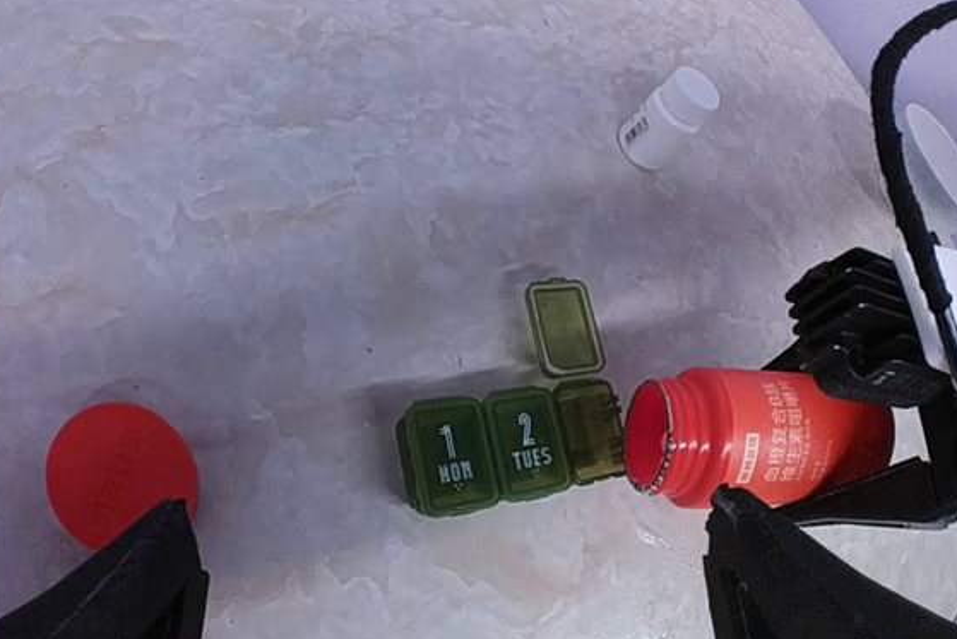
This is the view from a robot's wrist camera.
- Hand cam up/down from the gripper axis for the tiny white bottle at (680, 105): Up.
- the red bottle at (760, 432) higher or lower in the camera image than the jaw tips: Higher.
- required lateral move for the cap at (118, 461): Left.
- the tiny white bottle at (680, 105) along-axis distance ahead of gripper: 228 mm.
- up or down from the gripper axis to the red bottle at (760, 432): Down.
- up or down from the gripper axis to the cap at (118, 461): Down.
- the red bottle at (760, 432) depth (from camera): 174 mm.
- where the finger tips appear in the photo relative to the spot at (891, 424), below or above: Below.
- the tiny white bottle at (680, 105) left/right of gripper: Right.
